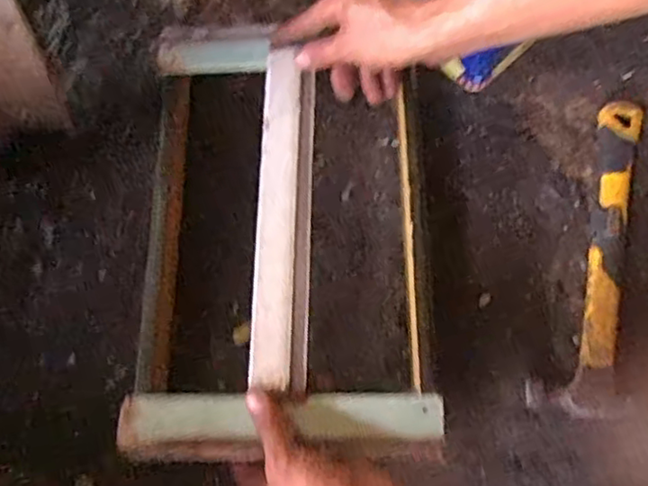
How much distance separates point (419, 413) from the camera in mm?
469

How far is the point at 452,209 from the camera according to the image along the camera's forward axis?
1.984 ft

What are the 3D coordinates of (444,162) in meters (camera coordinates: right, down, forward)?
(0.114, -0.077, 0.621)

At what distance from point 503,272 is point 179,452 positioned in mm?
310

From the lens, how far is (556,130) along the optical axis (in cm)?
61.1

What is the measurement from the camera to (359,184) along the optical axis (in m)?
0.595

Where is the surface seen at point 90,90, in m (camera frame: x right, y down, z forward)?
(-0.205, -0.134, 0.575)

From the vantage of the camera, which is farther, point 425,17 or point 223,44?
point 223,44

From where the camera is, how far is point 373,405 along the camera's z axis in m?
0.474

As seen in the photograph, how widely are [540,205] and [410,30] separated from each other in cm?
21.3

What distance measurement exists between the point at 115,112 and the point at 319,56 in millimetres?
194

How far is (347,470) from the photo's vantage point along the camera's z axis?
0.428 metres

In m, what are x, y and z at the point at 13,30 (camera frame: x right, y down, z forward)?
(-0.247, -0.169, 0.519)

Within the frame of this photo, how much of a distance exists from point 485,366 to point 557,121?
243 millimetres

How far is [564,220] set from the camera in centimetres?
58.2

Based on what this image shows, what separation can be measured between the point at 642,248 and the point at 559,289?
0.272ft

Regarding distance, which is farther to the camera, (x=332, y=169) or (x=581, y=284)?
(x=332, y=169)

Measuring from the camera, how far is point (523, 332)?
0.550 metres

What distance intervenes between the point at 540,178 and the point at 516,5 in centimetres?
20.1

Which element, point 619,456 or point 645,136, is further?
point 645,136

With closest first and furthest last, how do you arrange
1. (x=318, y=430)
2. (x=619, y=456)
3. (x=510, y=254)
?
(x=318, y=430)
(x=619, y=456)
(x=510, y=254)

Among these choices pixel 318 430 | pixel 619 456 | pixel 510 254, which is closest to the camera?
pixel 318 430

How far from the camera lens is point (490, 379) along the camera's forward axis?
1.753ft
